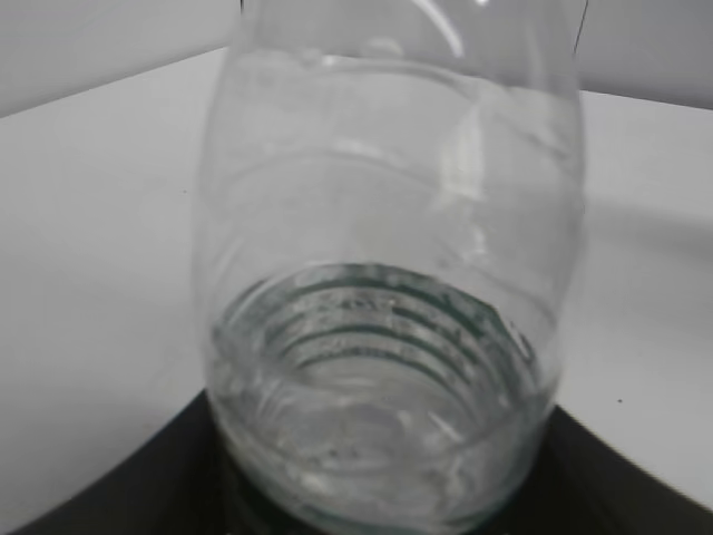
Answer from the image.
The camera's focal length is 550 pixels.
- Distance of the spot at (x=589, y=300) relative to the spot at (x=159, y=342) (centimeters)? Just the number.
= 18.2
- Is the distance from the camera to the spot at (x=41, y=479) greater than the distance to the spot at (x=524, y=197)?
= no
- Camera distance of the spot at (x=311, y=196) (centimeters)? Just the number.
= 30.8
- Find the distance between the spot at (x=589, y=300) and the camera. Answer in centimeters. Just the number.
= 24.3
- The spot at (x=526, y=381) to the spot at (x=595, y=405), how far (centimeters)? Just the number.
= 2.4
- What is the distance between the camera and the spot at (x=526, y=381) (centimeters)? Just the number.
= 20.0
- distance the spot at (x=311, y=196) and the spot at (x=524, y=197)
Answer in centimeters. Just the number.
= 12.6
